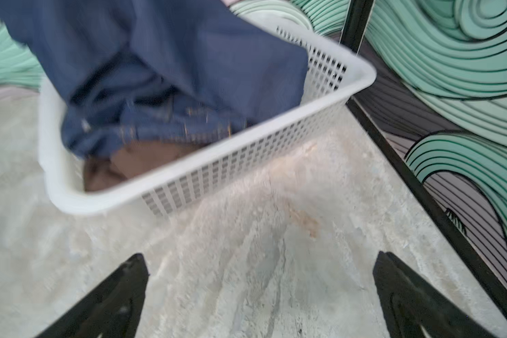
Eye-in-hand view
Reaching the white basket @ (339,74) means the fingers travel 114mm to the right, 15mm up and 260mm forward.
